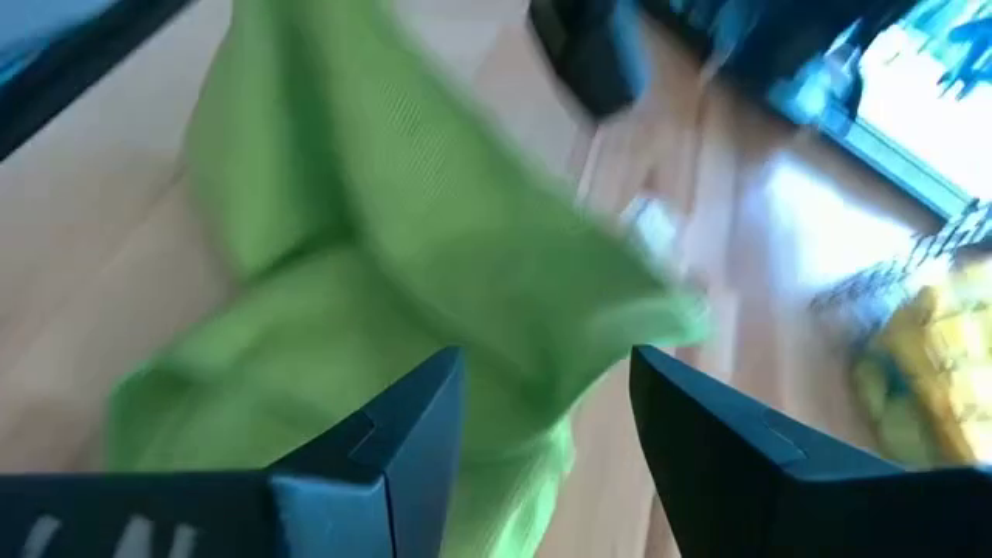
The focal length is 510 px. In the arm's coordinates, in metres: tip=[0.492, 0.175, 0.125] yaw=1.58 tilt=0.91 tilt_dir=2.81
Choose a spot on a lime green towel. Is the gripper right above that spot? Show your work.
Lime green towel: pixel (321, 95)
Where the gripper would land: (408, 451)
Gap right in the picture ≈ -0.060 m
Gap up in the picture ≈ 0.094 m
Picture right, in the arm's axes = (cos(yaw), sin(yaw)) = (cos(1.58), sin(1.58)) = (-0.009, 1.000)
Picture up, in the arm's axes = (-sin(yaw), cos(yaw)) = (-1.000, -0.009)
Move = gap right × picture right + gap up × picture up = -0.060 × (-0.009, 1.000) + 0.094 × (-1.000, -0.009) = (-0.093, -0.061) m
Goal = tip + move = (0.492, 0.175) + (-0.093, -0.061) = (0.399, 0.114) m
Length of the move = √((-0.093)² + (-0.061)²) = 0.111 m
Lined up (within 0.02 m)? 0.111 ≥ 0.02, so no
